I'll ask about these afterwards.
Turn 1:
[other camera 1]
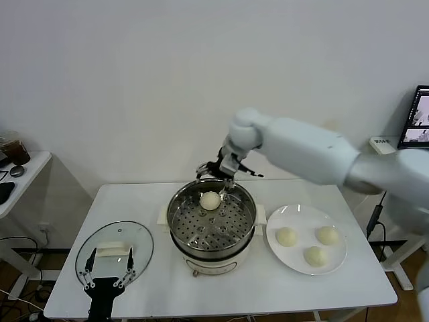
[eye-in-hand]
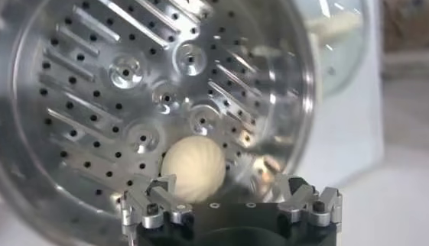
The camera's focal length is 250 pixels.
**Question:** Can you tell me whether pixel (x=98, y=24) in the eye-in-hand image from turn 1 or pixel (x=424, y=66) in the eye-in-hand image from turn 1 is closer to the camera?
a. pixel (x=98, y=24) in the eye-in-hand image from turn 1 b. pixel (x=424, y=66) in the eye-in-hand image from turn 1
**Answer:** a.

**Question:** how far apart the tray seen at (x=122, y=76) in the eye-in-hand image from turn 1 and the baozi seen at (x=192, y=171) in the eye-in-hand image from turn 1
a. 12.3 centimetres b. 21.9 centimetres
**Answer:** a.

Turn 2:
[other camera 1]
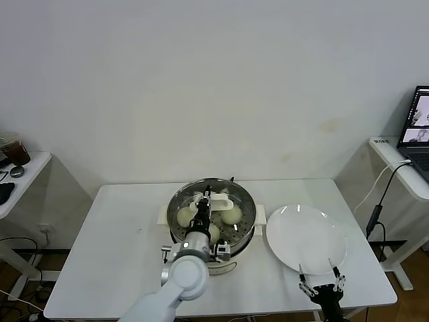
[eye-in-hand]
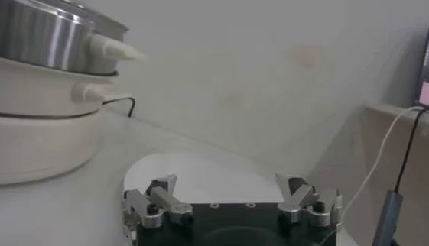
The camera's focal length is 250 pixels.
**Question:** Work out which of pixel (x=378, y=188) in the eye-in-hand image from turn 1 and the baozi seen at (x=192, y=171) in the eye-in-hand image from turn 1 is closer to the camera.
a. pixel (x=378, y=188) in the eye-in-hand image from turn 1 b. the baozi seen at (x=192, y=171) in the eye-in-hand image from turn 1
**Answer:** b.

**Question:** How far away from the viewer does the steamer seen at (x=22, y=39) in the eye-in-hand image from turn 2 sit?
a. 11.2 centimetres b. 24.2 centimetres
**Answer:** b.

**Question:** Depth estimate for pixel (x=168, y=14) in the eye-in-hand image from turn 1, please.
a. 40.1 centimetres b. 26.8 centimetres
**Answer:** b.

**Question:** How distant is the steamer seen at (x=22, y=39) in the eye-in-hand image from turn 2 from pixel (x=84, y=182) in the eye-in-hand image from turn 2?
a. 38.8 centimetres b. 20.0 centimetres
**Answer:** b.

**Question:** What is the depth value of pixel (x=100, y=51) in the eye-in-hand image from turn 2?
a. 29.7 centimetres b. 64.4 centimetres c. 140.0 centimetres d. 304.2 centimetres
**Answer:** a.

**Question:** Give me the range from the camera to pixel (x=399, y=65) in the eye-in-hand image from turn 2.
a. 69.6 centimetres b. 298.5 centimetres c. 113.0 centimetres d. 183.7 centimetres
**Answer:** a.

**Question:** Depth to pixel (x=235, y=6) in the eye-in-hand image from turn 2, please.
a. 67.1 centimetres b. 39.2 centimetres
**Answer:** a.

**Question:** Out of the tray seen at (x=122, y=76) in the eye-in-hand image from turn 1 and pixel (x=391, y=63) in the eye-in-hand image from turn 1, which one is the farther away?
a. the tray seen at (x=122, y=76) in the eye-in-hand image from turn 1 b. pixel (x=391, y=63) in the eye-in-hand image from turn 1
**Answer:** b.

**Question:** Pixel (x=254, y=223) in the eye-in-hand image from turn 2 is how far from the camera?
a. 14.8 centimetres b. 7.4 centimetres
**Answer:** a.

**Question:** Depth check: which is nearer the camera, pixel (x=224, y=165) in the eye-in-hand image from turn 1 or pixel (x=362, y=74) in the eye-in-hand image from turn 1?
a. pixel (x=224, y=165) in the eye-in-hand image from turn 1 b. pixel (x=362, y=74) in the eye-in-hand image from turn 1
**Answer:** a.

